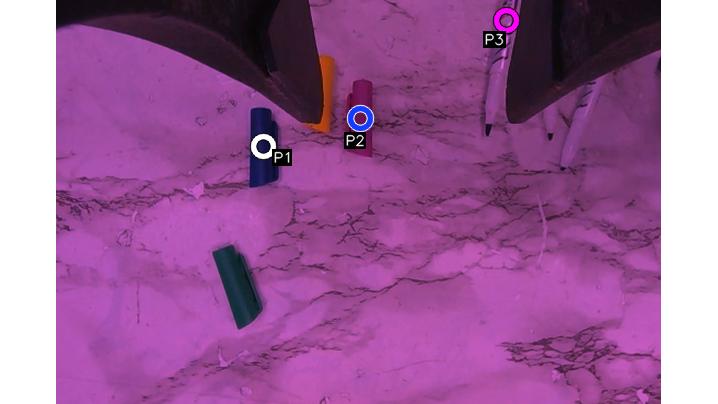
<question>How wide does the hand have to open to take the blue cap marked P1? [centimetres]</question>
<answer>1.5 cm</answer>
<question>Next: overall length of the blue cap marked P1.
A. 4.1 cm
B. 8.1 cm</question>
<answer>A</answer>
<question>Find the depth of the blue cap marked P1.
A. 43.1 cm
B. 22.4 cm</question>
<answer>B</answer>
